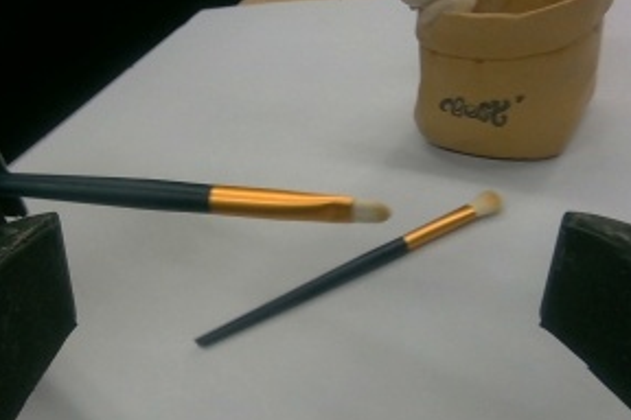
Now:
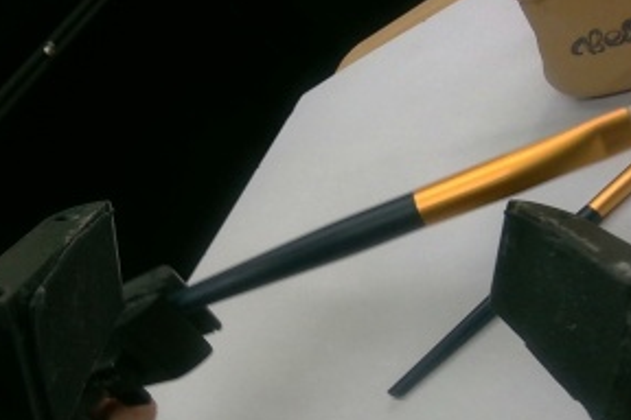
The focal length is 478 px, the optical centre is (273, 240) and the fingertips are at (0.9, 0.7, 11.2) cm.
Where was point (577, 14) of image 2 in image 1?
[454, 78]
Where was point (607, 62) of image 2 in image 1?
[459, 126]
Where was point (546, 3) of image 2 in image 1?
[437, 57]
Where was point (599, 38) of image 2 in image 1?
[461, 105]
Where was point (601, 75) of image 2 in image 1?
[451, 134]
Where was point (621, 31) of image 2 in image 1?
[476, 108]
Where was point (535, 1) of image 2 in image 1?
[431, 51]
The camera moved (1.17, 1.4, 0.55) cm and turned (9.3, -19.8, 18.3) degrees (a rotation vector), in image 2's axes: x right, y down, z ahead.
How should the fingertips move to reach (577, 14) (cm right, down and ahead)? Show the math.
In image 1: (454, 78)
Lens distortion: small
Without the rotation = (454, 78) rotated by (-9.3, 19.8, -18.3) degrees = (597, 55)
Disparity in y = 55 − 14 = 41 px
Pixels from centre = 55 − 240 = -185 px
Depth = (focal length × move down − pixels from centre × move ahead) ÷ disparity = (478 × 1.4 − (-185) × 0.55) ÷ 41 = (669.2 − (-101.75)) ÷ 41 = 770.95 ÷ 41 = 18.8 cm
Right of the camera ≈ 12.1 cm
Down from the camera ≈ -9.0 cm
From the fingertips = (right, down, depth) − fingertips = (12.1, -9.0, 18.8) − (0.9, 0.7, 11.2) = (11.2, -9.7, 7.6) cm
Between the fingers? no
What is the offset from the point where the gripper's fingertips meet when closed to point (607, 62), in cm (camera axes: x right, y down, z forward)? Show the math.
In image 1: (459, 126)
Lens distortion: small
Without the rotation = (459, 126) rotated by (-9.3, 19.8, -18.3) degrees = (627, 100)
Disparity in y = 100 − 62 = 38 px
Pixels from centre = 100 − 240 = -140 px
Depth = (focal length × move down − pixels from centre × move ahead) ÷ disparity = (478 × 1.4 − (-140) × 0.55) ÷ 38 = (669.2 − (-77)) ÷ 38 = 746.2 ÷ 38 = 19.6 cm
Right of the camera ≈ 13.9 cm
Down from the camera ≈ -7.4 cm
From the fingertips = (right, down, depth) − fingertips = (13.9, -7.4, 19.6) − (0.9, 0.7, 11.2) = (13.0, -8.1, 8.4) cm
Between the fingers? no
